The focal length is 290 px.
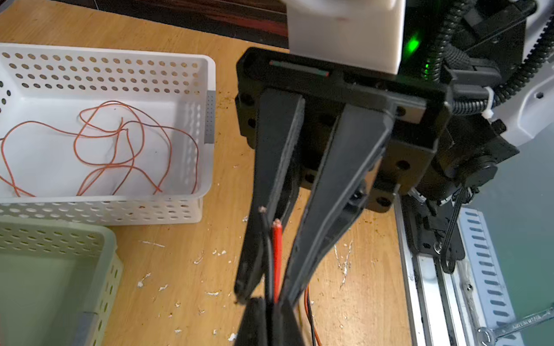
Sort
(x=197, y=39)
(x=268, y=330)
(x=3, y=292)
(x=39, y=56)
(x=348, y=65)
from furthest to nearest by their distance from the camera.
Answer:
(x=197, y=39) → (x=39, y=56) → (x=3, y=292) → (x=348, y=65) → (x=268, y=330)

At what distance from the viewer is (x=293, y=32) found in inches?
4.98

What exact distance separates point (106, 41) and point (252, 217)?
53.0 centimetres

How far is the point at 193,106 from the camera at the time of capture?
43.9 centimetres

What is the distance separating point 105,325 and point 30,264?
108 mm

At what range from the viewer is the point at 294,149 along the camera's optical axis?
0.134 metres

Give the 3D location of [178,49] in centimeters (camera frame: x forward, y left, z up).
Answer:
(50.3, 18.0, 21.1)

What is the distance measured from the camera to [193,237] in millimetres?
349

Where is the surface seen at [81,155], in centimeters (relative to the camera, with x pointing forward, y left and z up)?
(37.1, 26.0, 2.2)

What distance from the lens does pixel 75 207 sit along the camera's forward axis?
0.275 meters

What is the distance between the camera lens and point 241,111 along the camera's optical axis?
0.150m

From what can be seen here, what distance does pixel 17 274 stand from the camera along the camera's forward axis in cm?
29.8

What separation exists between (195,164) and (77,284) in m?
0.180

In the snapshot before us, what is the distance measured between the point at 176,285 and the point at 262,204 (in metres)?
0.258

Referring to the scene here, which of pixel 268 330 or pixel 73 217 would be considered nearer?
pixel 268 330

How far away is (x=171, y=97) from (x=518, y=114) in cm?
42.8

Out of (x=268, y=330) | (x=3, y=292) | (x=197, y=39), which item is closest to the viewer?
(x=268, y=330)

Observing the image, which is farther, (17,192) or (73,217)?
(17,192)

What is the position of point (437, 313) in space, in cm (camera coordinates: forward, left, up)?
(35.4, -18.6, -15.2)

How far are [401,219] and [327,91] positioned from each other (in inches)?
13.10

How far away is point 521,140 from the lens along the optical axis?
309 mm

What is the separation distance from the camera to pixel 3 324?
27.8 centimetres

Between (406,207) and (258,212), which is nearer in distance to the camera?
(258,212)
